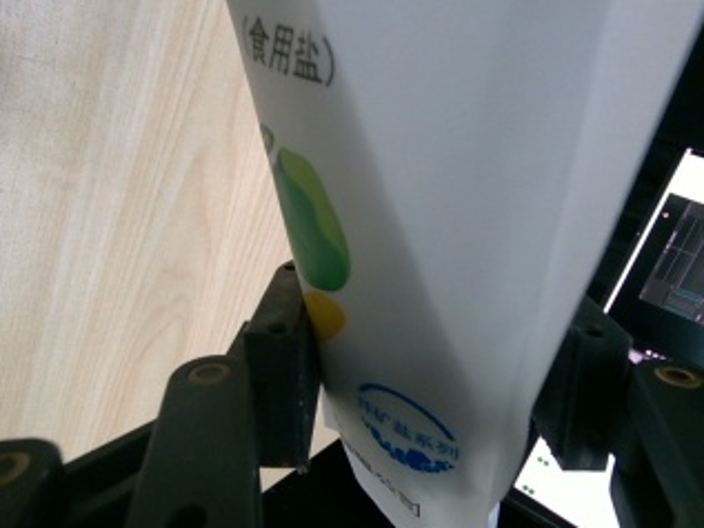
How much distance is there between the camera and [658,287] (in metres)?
1.158

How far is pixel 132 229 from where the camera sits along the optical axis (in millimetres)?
212

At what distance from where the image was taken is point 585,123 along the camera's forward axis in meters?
0.052

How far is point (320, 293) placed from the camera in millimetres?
81

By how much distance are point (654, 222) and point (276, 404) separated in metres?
1.299

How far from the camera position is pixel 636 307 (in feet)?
3.887

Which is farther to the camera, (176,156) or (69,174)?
(176,156)

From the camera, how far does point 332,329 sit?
0.276 feet

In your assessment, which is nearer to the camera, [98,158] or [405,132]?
[405,132]

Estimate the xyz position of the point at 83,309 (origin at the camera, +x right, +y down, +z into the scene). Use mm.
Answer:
(-114, 19, 210)

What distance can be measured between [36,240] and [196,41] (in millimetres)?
99

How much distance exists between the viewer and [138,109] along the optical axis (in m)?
0.191

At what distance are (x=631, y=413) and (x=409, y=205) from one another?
4.5 centimetres

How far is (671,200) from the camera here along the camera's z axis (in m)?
1.110

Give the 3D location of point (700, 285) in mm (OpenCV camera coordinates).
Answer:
(843, 51, 1123)

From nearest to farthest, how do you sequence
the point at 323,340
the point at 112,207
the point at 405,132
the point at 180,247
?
1. the point at 405,132
2. the point at 323,340
3. the point at 112,207
4. the point at 180,247

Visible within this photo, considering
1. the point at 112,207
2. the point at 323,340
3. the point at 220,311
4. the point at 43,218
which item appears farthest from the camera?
the point at 220,311

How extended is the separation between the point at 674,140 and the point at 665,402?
1295mm

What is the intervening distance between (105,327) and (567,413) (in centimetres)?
20.6

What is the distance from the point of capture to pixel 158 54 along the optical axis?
0.616ft

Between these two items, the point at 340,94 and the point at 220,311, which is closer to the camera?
the point at 340,94

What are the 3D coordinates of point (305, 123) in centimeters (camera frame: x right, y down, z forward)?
(-0.6, -1.8, 6.3)

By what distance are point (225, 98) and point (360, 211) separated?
0.595 feet
